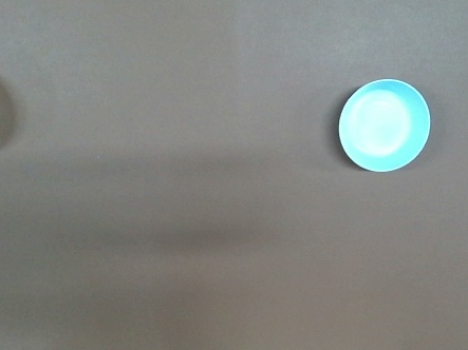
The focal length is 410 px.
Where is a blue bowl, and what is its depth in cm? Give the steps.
Pixel: (385, 125)
Endpoints: (338, 125), (430, 125)
Apparent size = 430 - 338 = 92 px
Physical size ≈ 12.1 cm
Depth = focal length × physical size / apparent size = 410 × 12.1 / 92 = 53.9 cm
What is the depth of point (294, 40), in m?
0.55
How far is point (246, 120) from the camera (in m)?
0.58
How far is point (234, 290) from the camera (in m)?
0.66
